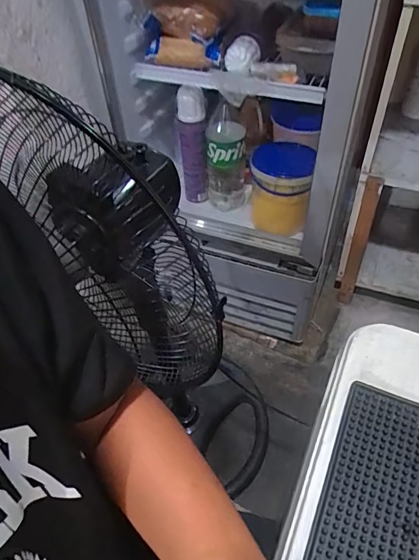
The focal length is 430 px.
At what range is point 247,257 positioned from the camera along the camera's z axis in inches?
42.75

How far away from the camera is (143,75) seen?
97.1 centimetres

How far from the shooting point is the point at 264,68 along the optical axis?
86.3 centimetres

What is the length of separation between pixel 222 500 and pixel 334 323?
1096 millimetres

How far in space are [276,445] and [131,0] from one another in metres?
1.046

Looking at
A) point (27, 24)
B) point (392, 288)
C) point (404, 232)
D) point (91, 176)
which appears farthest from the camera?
point (404, 232)

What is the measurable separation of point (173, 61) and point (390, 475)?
0.925 meters

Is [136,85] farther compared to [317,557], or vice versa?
[136,85]

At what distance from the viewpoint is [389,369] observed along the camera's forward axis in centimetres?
37.5

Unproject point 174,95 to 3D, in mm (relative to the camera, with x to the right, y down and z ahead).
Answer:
(-80, -420, 979)

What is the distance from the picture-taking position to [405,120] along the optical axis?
1.282 meters

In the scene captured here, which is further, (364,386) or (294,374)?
(294,374)

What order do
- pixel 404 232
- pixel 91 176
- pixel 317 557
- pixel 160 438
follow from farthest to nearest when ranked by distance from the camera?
1. pixel 404 232
2. pixel 91 176
3. pixel 160 438
4. pixel 317 557

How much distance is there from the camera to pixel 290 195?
96.0 centimetres

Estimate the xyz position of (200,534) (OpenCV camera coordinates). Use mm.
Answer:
(-6, 160, 271)

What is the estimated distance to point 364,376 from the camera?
37.0 centimetres

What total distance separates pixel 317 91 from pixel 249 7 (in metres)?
0.463

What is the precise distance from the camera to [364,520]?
0.998ft

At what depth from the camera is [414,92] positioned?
3.731 ft

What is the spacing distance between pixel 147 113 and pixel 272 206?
15.78 inches

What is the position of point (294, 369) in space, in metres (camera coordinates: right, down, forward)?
(0.236, 0.249, 1.202)

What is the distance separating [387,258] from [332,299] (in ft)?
0.694
